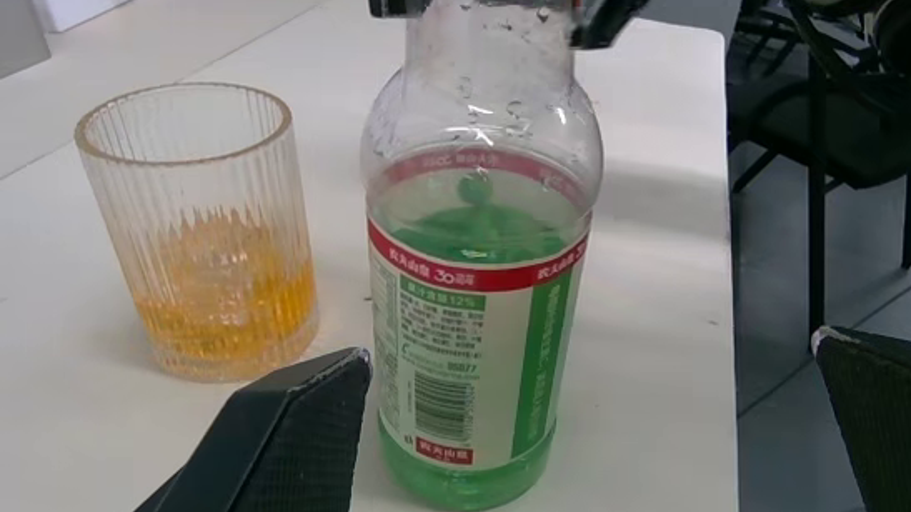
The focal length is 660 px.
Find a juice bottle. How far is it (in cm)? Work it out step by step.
Pixel: (483, 150)
Edge pixels: (368, 205), (592, 205)
Size in the image = 592 - 368 = 224 px
Actual size ≈ 5.6 cm
Depth = focal length × actual size / size in the image = 660 × 5.6 / 224 = 16.5 cm
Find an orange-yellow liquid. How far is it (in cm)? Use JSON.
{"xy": [227, 309], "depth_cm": 23.7}
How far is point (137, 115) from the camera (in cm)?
23.7
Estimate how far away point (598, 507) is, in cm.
22.4
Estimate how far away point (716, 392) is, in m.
0.271
